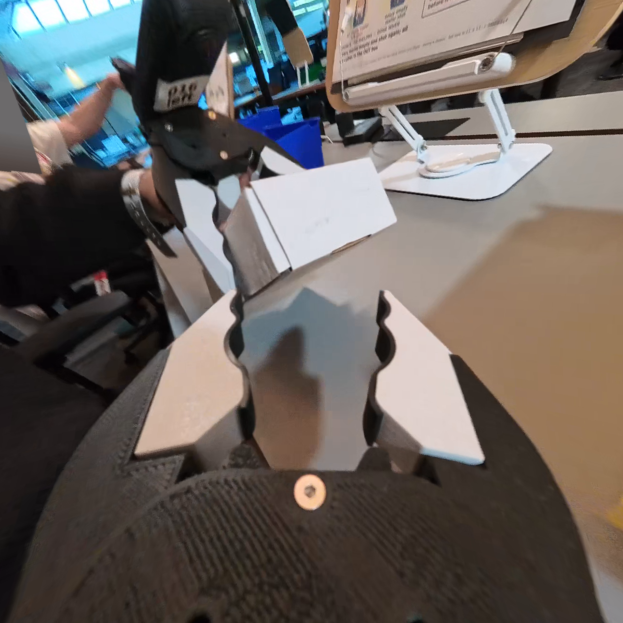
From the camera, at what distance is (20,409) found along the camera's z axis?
22.7 centimetres

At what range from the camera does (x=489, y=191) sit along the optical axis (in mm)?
342

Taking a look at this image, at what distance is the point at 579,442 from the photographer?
148 millimetres

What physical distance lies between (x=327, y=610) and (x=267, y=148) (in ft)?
0.909

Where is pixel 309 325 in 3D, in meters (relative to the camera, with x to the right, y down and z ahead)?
(-0.002, 0.015, 0.280)

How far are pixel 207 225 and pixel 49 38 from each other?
7046 millimetres

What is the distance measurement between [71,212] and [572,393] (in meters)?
0.454

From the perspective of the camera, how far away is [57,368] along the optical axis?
1.263ft

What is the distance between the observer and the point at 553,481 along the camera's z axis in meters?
0.056

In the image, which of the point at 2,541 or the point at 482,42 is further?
the point at 482,42

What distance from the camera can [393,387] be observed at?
76 millimetres

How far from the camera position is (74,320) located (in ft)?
1.306

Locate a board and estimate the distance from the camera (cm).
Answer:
(438, 43), 27.3 cm

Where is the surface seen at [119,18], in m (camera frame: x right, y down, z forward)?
(-3.142, -4.802, 4.286)

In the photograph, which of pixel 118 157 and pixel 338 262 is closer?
pixel 338 262

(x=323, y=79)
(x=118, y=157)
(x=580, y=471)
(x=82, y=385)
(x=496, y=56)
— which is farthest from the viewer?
(x=118, y=157)

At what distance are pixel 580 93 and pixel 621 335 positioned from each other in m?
3.350

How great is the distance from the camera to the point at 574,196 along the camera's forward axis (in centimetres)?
29.0
